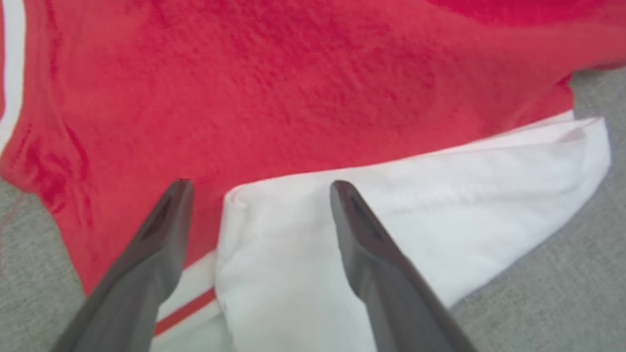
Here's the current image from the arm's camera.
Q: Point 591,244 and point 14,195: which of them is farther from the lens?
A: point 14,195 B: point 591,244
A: B
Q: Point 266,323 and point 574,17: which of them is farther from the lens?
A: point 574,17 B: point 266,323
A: A
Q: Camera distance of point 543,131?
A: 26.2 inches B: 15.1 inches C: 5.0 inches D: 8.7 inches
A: C
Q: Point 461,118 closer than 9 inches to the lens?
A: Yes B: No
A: A
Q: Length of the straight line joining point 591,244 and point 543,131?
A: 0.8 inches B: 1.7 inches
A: B
